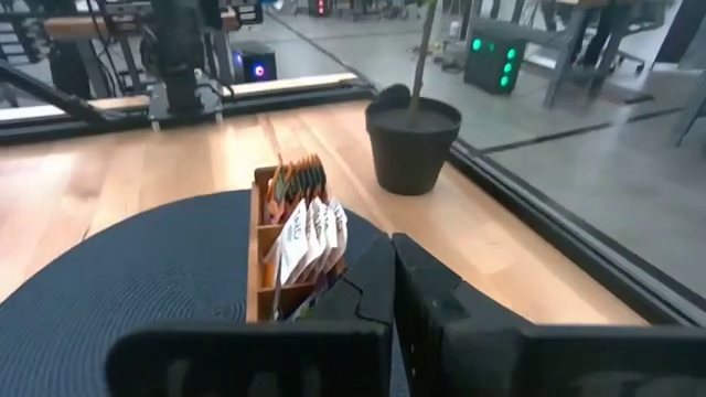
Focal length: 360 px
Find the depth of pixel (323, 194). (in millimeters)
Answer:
341 millimeters
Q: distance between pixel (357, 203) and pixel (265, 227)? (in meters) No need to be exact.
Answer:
0.15 meters
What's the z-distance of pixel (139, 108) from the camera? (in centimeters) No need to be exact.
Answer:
64 centimeters
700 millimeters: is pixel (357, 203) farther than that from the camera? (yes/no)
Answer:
no
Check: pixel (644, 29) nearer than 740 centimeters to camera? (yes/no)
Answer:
yes
